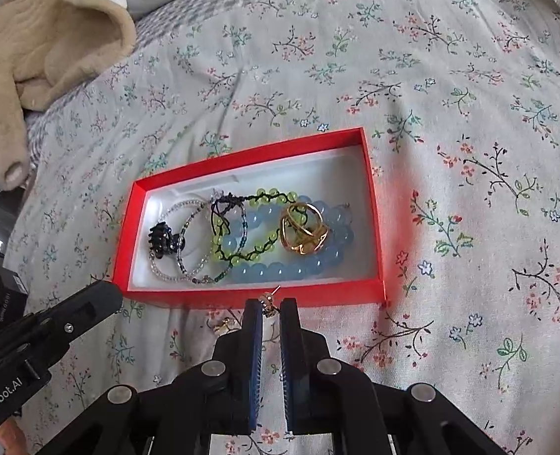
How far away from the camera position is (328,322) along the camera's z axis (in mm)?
188

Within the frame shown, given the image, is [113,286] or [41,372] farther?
[113,286]

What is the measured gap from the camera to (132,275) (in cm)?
20.7

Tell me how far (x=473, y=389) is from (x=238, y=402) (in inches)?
5.88

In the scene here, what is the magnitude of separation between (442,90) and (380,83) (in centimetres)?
5.8

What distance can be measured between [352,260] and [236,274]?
0.225ft

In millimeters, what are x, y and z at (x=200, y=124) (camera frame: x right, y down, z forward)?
(-89, -117, 324)

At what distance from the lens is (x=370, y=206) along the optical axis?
16.2cm

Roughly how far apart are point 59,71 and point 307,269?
95.9cm

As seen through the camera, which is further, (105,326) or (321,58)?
(321,58)

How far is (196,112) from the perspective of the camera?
359 millimetres

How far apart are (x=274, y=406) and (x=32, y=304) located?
391mm

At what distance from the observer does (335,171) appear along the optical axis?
0.18m

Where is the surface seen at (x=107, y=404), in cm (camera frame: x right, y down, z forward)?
(-4.3, 4.4, 5.8)

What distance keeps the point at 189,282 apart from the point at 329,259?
94mm

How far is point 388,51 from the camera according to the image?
0.28m

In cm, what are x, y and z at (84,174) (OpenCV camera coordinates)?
(-30.2, -8.3, 39.8)

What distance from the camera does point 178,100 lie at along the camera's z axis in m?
0.40

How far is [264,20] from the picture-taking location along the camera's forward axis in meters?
0.34

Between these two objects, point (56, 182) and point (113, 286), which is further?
point (56, 182)

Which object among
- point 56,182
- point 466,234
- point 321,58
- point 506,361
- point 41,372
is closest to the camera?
point 41,372

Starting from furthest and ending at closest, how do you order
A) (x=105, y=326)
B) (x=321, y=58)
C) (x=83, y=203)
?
1. (x=83, y=203)
2. (x=321, y=58)
3. (x=105, y=326)

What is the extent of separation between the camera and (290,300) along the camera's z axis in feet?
0.38
